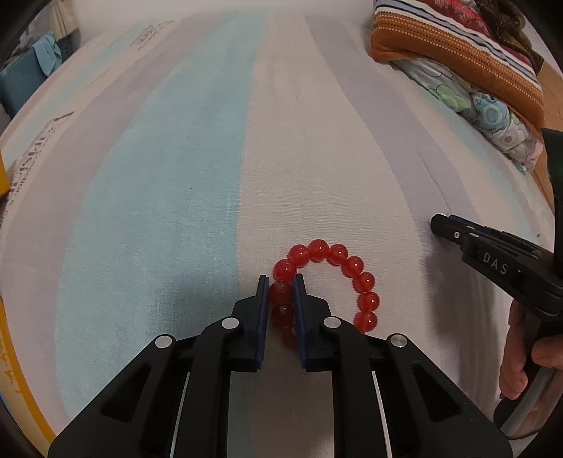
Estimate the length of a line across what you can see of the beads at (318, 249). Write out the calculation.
Actual size ≈ 1.4 cm
Edge pixels: (316, 239), (321, 261)
Size in the image = √((321 − 316)² + (261 − 239)²) = 23 px
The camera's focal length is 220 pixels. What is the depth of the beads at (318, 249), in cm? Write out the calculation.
Depth = focal length × actual size / size in the image = 220 × 1.4 / 23 = 13.4 cm
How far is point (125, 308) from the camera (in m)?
0.104
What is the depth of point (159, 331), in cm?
10.3
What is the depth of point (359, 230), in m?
0.154
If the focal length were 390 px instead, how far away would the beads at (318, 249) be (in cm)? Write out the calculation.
Depth = focal length × actual size / size in the image = 390 × 1.4 / 23 = 23.7 cm
